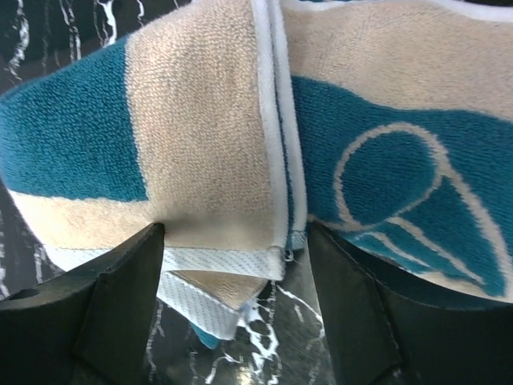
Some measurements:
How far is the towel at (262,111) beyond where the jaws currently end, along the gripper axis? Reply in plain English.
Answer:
The towel at (262,111) lies ahead of the gripper tips, along the gripper axis, by 17 millimeters.
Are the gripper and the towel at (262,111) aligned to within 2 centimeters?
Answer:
no
